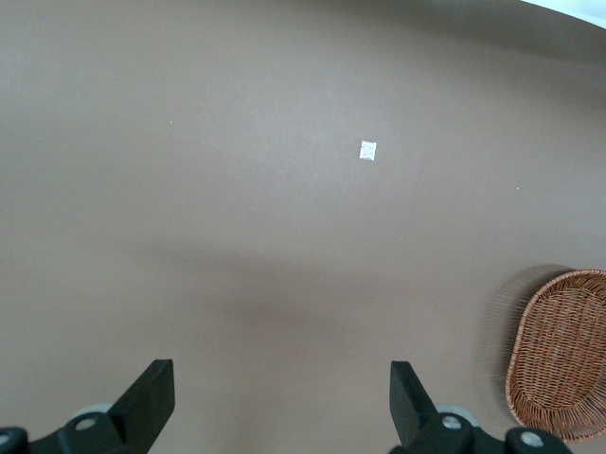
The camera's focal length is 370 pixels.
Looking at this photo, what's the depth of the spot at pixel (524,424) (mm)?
around 636 mm

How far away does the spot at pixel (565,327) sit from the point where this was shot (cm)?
around 63.4 cm

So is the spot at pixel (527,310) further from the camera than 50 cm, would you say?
yep

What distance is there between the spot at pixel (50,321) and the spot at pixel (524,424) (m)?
around 0.826 m

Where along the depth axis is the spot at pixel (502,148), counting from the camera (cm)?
around 59.0 cm

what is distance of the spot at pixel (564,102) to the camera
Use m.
around 0.587 m

